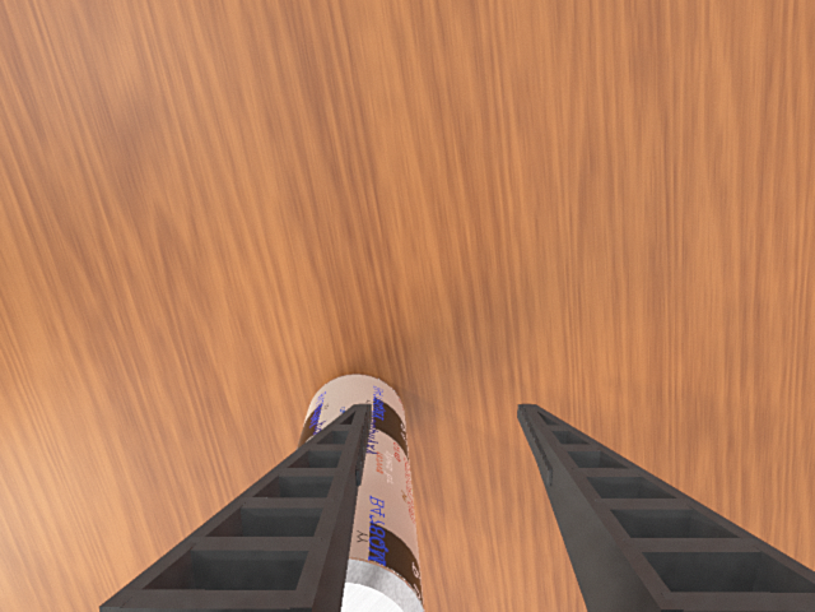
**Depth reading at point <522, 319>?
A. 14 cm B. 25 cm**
B

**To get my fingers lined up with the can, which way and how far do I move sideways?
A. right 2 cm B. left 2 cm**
B

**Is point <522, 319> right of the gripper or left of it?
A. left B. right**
B

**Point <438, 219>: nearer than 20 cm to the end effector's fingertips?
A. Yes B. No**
A

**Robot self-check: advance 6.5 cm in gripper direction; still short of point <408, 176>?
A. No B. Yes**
B

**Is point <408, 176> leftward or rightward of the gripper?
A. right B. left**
B

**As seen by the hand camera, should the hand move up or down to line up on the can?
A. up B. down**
B

